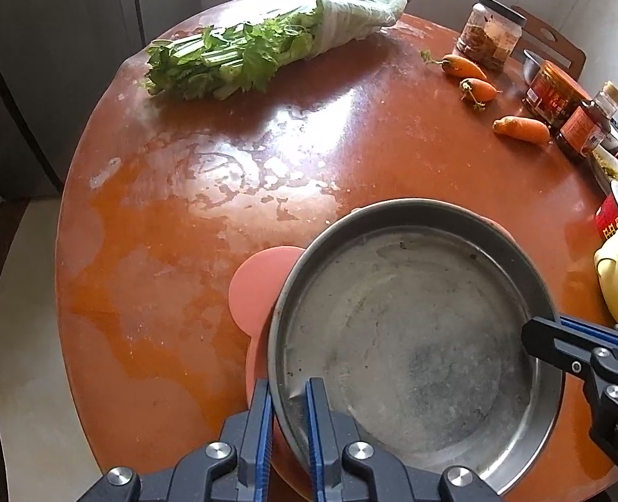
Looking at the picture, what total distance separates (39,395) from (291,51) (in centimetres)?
111.7

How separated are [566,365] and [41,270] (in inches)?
52.70

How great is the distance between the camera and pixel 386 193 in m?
0.23

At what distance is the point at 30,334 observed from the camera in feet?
2.51

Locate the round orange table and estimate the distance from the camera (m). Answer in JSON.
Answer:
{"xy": [217, 190], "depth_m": 0.207}

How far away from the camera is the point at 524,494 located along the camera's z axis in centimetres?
13.2

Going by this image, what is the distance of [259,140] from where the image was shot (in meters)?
0.24

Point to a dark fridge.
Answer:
(8, 70)

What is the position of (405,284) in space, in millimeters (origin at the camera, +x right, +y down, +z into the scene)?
(45, 14, 145)

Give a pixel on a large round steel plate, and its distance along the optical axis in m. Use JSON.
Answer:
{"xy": [412, 348], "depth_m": 0.134}

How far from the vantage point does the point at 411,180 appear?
0.24m

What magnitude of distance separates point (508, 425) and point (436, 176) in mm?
197

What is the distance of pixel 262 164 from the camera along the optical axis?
22.4 centimetres

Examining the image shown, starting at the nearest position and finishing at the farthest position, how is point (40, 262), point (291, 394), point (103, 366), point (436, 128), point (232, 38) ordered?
point (291, 394) → point (103, 366) → point (232, 38) → point (436, 128) → point (40, 262)

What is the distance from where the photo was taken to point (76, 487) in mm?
556

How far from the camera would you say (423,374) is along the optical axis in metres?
0.13

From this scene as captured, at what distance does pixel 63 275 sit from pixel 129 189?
0.246ft

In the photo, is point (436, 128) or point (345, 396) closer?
point (345, 396)

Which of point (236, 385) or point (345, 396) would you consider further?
point (236, 385)

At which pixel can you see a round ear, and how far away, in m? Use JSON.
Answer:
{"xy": [254, 290], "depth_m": 0.142}

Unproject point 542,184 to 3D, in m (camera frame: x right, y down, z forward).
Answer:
(0.264, -0.088, 0.293)
